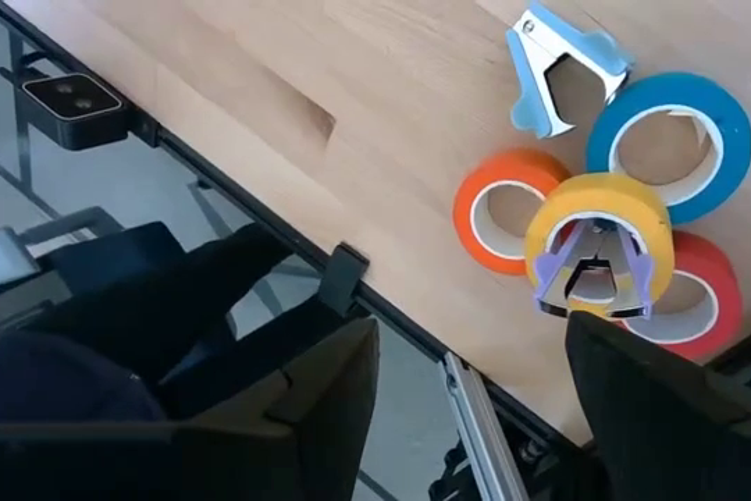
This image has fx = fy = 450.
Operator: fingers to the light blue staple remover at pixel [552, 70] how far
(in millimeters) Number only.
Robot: 152
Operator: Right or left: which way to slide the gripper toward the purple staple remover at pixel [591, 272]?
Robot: right
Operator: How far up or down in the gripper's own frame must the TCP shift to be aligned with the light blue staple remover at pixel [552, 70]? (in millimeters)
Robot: up: 62
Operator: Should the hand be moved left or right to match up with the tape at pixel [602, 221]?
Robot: right
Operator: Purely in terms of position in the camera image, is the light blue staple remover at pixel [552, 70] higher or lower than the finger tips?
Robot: Higher.
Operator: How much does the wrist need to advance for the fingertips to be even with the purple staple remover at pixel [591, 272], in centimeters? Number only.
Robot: 8.2
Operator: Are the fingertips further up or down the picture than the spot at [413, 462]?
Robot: Up.
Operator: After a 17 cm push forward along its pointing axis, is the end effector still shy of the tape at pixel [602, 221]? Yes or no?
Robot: No.
